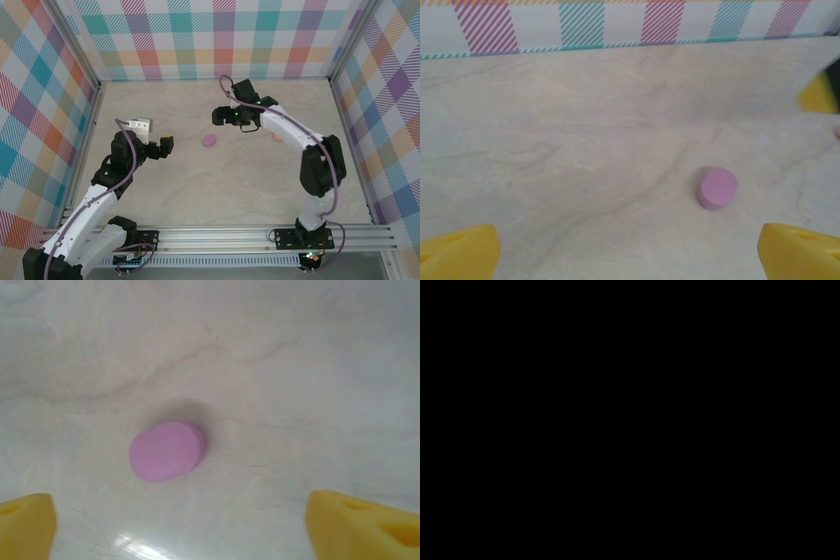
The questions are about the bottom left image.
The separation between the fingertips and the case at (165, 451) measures 0.135 m.
